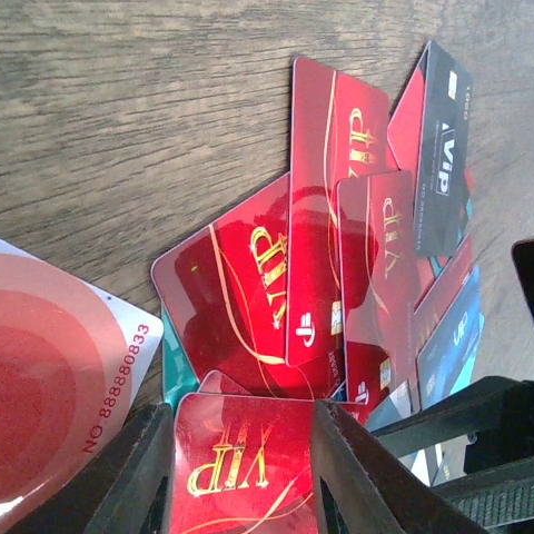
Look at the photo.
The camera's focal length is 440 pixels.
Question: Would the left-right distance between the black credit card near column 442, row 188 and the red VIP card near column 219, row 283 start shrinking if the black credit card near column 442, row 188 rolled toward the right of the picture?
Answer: no

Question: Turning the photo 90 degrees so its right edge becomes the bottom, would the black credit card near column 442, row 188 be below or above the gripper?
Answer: below

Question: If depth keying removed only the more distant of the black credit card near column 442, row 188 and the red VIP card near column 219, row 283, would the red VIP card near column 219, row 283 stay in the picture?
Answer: yes

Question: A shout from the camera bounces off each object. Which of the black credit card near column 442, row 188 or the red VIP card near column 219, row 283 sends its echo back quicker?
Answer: the red VIP card

